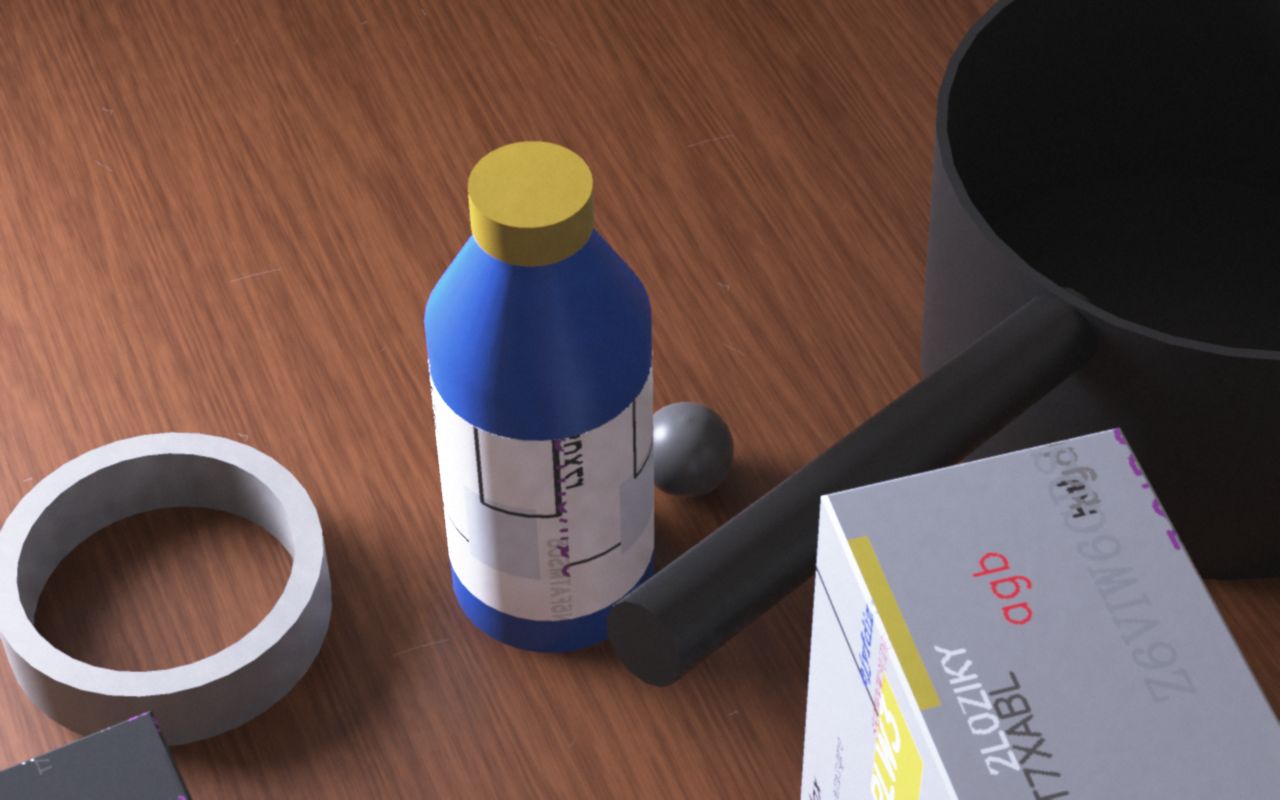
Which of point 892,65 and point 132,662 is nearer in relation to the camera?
point 132,662

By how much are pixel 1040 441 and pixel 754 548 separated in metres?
0.16

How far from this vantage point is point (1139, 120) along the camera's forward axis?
2.633ft

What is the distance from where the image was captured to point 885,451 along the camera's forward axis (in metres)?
0.60

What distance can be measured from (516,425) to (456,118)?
0.792 feet

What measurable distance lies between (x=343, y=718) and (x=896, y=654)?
0.29m

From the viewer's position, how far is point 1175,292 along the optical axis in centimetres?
78.5

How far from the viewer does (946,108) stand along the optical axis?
708 mm

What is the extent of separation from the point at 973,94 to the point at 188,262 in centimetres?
25.3

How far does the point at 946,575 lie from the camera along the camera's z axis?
0.45 m

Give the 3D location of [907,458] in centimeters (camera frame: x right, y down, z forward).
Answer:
(6.4, 1.4, 60.8)

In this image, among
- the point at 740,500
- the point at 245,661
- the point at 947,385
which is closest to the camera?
the point at 947,385

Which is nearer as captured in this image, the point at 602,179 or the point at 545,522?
the point at 545,522

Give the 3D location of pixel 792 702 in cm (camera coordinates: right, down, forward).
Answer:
(4.2, 8.2, 69.0)

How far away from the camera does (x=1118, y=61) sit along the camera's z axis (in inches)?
30.81

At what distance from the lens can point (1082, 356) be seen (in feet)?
2.15

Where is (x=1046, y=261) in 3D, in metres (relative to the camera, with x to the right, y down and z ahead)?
(0.128, -0.043, 0.795)

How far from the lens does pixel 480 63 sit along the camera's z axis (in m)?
0.87

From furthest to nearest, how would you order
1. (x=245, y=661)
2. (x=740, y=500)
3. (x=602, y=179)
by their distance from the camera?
(x=602, y=179), (x=740, y=500), (x=245, y=661)

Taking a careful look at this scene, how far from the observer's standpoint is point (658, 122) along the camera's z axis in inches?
33.29

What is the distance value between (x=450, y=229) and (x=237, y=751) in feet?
0.67

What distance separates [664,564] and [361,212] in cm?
17.4

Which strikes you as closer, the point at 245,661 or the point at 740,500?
the point at 245,661
